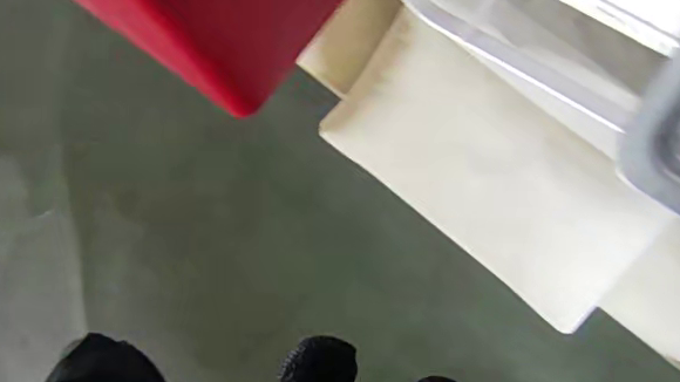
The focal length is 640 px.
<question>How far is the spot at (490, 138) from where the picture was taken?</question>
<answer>Approx. 58.9 cm</answer>
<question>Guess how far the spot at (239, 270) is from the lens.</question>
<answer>Approx. 60.4 cm</answer>
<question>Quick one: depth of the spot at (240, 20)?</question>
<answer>Approx. 32.8 cm</answer>
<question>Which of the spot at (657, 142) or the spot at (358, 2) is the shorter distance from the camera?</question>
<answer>The spot at (657, 142)</answer>
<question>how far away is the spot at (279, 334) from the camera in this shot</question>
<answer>Approx. 57.9 cm</answer>
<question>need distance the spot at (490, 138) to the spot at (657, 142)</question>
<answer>Approx. 40.7 cm</answer>
